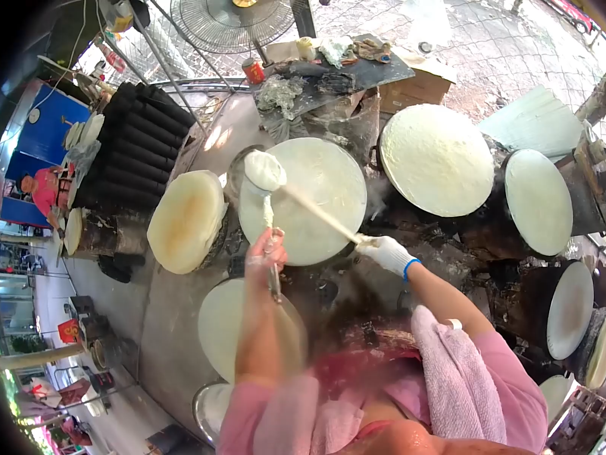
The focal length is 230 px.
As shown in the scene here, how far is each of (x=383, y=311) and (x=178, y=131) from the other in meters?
1.929

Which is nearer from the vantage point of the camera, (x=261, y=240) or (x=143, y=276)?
(x=261, y=240)

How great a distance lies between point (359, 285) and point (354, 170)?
908mm

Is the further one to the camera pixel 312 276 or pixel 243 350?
pixel 312 276

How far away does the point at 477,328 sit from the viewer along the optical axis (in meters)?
0.283

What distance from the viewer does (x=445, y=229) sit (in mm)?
1001

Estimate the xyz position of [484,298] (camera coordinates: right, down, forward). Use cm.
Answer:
(113.0, 43.0, 108.5)

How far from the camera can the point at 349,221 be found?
627 millimetres

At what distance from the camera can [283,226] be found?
2.212 feet

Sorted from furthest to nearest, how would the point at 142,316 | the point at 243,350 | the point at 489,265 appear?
the point at 142,316 → the point at 489,265 → the point at 243,350

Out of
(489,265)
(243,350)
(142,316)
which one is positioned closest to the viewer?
(243,350)

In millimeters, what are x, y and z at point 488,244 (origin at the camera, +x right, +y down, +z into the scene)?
(775, 61, 753)

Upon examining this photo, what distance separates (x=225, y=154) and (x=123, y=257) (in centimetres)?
137.0

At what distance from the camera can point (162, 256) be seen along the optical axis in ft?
2.663

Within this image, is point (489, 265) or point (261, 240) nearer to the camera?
point (261, 240)

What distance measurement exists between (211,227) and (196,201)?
5.37 inches

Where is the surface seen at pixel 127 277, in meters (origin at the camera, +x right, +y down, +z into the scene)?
(-1.829, 0.472, 1.859)

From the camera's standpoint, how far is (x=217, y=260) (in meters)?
0.871

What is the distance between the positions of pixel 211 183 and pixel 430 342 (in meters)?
0.799

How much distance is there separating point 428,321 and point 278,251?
0.288 metres

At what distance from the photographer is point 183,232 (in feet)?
2.574

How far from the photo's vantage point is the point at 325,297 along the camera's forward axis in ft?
2.802

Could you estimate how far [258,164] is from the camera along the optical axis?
524 millimetres
